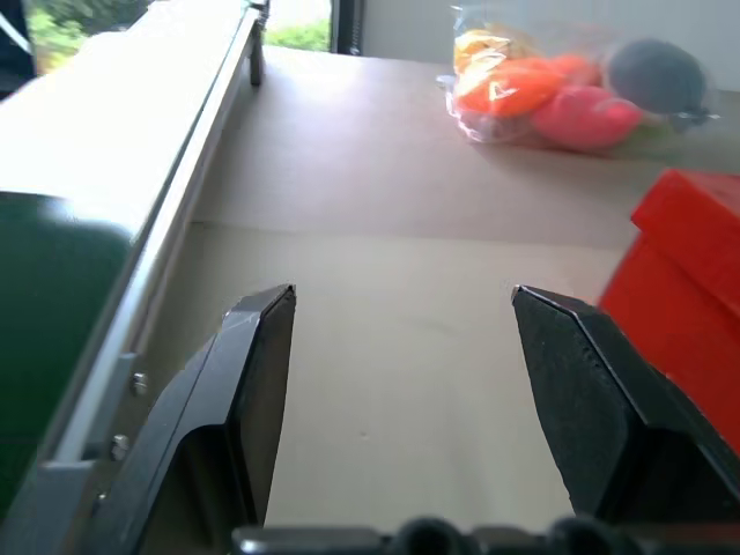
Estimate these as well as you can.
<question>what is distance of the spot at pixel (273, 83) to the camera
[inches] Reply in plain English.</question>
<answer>The z-distance from the camera to the spot at pixel (273, 83) is 18.2 inches.</answer>
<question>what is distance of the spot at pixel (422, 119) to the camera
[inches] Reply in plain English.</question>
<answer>The z-distance from the camera to the spot at pixel (422, 119) is 17.2 inches.</answer>
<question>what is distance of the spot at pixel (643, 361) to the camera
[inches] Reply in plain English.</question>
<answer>The z-distance from the camera to the spot at pixel (643, 361) is 2.7 inches.</answer>
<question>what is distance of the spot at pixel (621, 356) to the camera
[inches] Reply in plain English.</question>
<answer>The z-distance from the camera to the spot at pixel (621, 356) is 2.7 inches.</answer>
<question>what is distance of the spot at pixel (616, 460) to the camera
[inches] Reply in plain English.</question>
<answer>The z-distance from the camera to the spot at pixel (616, 460) is 2.5 inches.</answer>
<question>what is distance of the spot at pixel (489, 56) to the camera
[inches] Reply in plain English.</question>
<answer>The z-distance from the camera to the spot at pixel (489, 56) is 16.5 inches.</answer>
